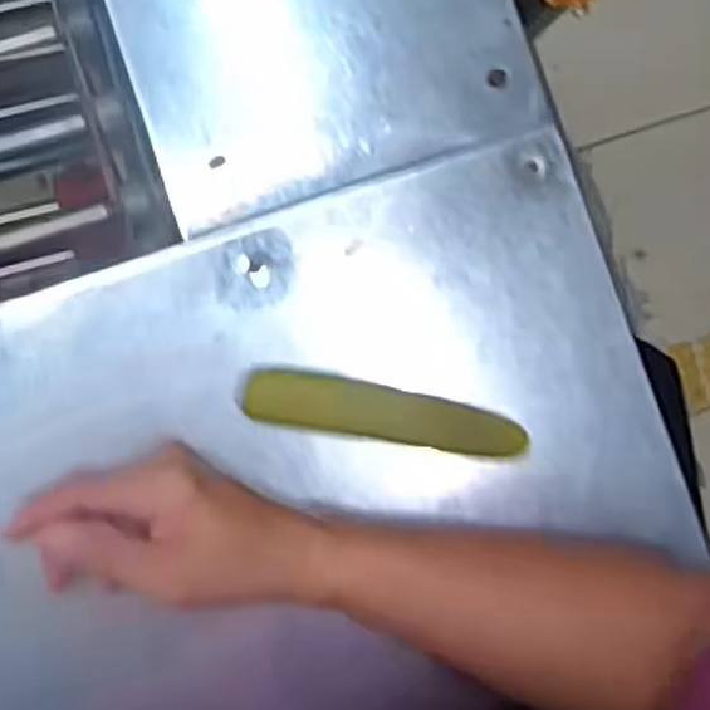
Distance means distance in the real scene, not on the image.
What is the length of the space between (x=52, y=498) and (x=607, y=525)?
0.991 feet

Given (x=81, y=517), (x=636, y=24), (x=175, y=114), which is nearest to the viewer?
(x=81, y=517)

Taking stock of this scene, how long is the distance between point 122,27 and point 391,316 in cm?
22.4

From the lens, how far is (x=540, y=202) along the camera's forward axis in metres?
0.562

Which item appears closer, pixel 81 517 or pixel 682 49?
pixel 81 517

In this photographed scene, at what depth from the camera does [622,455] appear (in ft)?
1.854

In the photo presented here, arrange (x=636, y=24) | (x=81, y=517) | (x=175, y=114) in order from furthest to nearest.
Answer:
(x=636, y=24) → (x=175, y=114) → (x=81, y=517)

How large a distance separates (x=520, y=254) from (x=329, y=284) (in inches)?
4.36

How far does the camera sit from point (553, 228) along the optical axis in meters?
0.563

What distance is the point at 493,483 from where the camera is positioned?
556 mm

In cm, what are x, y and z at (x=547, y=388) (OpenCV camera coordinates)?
(10.8, 1.8, 55.9)

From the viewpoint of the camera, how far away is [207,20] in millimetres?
544

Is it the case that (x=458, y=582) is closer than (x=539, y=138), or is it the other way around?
(x=458, y=582)

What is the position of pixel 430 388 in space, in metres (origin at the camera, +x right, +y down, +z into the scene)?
(0.042, 0.019, 0.555)

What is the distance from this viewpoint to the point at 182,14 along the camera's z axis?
0.541 metres

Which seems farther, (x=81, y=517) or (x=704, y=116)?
(x=704, y=116)

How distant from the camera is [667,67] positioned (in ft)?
4.624

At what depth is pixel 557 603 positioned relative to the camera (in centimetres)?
50.4

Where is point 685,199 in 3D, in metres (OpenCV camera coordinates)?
(0.490, -0.233, 1.459)

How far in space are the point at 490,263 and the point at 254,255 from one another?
0.134 meters

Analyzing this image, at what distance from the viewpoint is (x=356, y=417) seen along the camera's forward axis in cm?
55.1

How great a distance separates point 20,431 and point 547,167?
1.087 feet

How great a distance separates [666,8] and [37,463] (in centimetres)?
118.8
